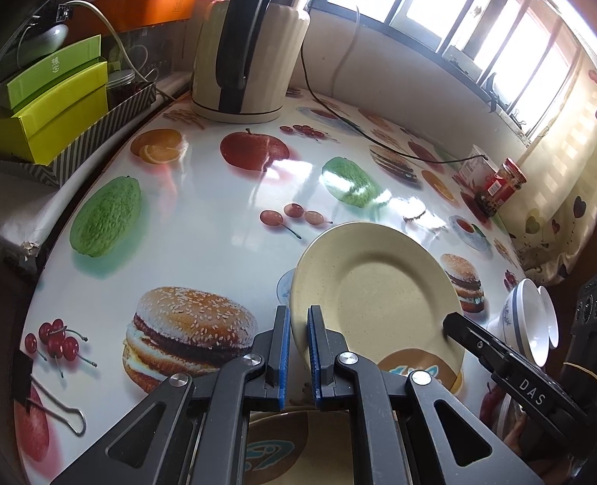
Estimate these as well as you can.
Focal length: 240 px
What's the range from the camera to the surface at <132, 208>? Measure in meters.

Estimated at 0.171m.

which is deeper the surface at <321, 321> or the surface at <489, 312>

Farther: the surface at <489, 312>

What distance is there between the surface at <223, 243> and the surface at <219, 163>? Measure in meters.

Just about 0.100m.

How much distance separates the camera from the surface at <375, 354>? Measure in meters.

0.132m or so.

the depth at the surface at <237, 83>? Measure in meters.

The camera is 0.207m from the surface at <237, 83>.

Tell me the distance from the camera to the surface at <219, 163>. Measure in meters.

Roughly 0.230m from the viewpoint.

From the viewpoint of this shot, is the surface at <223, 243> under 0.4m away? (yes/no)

yes

